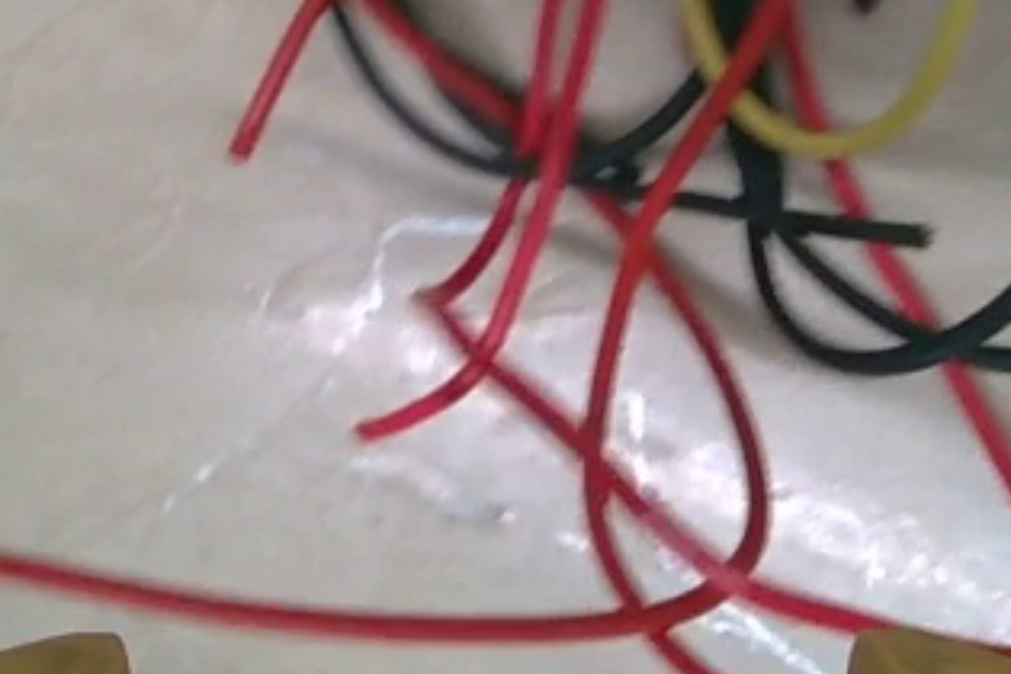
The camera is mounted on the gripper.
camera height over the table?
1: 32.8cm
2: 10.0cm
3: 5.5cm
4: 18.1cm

4

